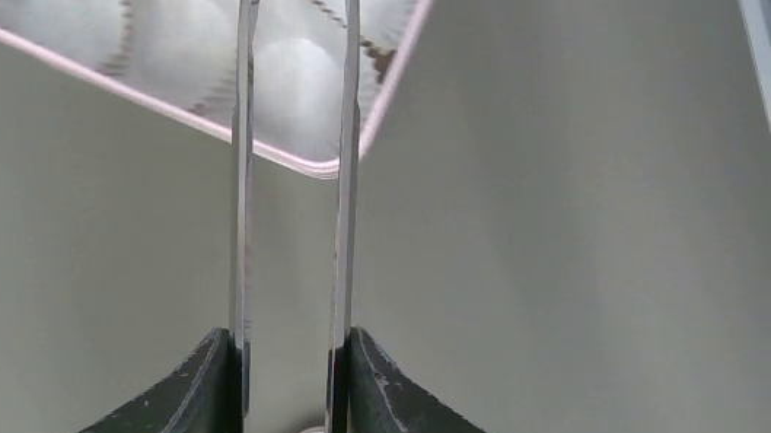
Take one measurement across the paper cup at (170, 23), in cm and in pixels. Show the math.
True size ~ 4.7 cm
Edges: (131, 23), (235, 23)
Size in the image = 235 - 131 = 104 px
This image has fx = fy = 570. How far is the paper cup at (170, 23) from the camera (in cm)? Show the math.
Distance from the camera = focal length * true size / size in the image = 570 * 4.7 / 104 = 25.8 cm
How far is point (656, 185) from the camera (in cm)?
27.2
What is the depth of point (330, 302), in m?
0.28
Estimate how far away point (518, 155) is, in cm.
27.4
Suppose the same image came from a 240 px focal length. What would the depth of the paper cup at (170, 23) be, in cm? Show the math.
Distance from the camera = focal length * true size / size in the image = 240 * 4.7 / 104 = 10.8 cm
